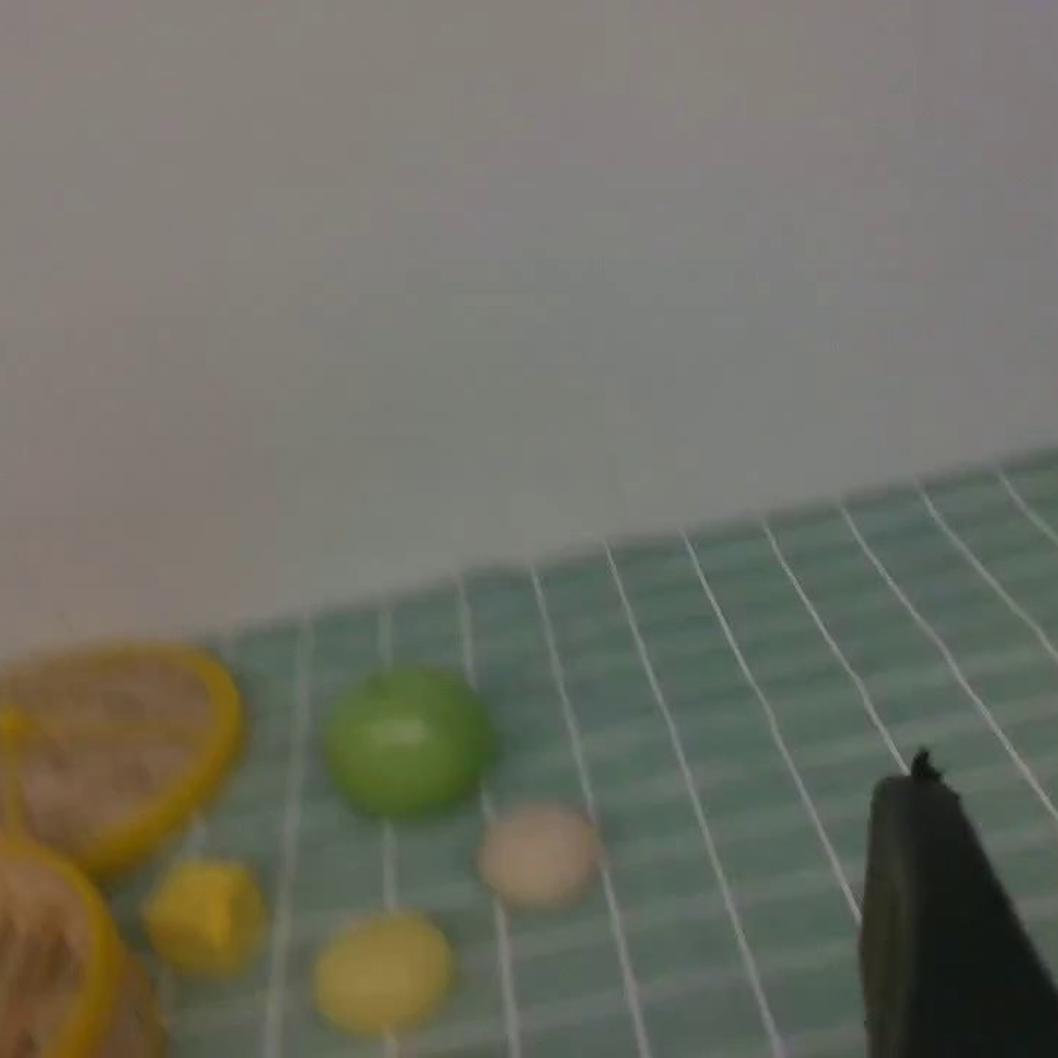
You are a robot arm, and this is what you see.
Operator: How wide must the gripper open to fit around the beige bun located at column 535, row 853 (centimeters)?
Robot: My estimate is 5.5 cm.
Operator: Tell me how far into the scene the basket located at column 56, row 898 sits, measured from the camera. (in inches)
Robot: Looks like 22.7 in.
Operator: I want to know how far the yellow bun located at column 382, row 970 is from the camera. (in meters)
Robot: It's 0.536 m away.
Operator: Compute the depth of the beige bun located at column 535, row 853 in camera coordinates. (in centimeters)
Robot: Somewhere near 58.2 cm.
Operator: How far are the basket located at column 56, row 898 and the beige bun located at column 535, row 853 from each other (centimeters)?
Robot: I'd say 20.7 cm.
